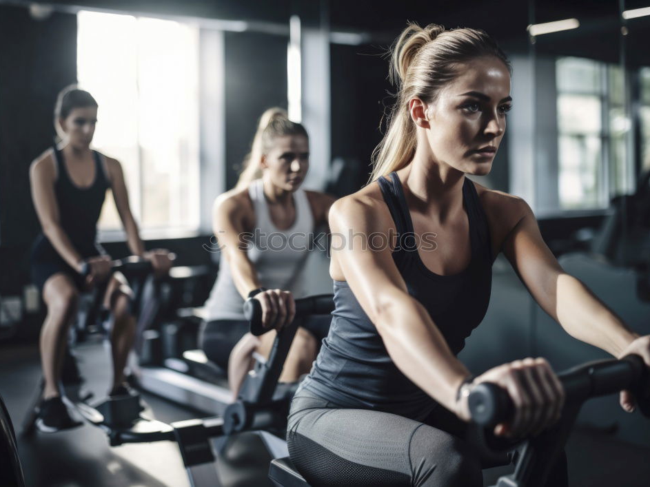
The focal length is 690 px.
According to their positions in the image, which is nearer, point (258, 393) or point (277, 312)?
point (277, 312)

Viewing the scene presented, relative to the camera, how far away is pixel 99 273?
8.57ft

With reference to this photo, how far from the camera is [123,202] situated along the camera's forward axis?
3056mm

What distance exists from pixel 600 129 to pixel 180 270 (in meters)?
2.76

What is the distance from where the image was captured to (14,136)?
4.73 meters

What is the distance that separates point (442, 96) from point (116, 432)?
5.70 feet

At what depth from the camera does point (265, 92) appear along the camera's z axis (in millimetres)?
5875

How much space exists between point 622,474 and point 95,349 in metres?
3.56

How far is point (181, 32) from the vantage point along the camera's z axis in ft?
18.7

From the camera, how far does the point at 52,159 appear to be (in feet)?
9.33

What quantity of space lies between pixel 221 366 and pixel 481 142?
1847mm

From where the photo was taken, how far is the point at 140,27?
540 cm

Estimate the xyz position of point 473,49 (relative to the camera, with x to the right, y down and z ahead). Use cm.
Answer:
(24, -31, 112)

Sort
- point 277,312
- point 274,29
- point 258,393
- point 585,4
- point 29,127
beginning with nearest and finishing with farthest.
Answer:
point 277,312 → point 258,393 → point 585,4 → point 29,127 → point 274,29

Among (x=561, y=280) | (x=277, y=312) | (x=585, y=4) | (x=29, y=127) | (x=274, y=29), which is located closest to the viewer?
(x=561, y=280)

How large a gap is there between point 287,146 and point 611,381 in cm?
160

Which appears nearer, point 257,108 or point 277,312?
point 277,312

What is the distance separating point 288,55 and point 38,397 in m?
3.91

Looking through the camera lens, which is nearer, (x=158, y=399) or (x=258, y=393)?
(x=258, y=393)

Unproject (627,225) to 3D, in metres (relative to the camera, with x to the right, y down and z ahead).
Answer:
(1.14, -0.07, 2.60)

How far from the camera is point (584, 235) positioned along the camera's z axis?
2.75m

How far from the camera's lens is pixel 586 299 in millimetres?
1145

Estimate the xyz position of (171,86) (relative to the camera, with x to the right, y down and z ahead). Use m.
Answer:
(-1.27, -1.30, 5.68)
